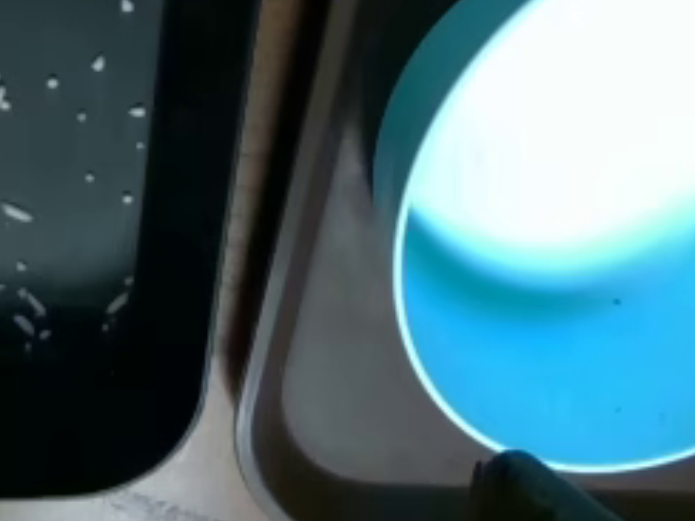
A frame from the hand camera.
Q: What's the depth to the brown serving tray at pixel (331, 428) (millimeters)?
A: about 254 millimeters
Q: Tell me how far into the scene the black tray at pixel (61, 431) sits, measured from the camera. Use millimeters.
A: about 199 millimeters
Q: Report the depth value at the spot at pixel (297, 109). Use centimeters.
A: about 21.1 centimeters
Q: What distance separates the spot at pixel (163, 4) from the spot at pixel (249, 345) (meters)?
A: about 0.083 meters
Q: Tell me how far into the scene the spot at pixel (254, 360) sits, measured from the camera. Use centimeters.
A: about 22.4 centimeters
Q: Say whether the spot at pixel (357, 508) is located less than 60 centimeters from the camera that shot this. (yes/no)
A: yes
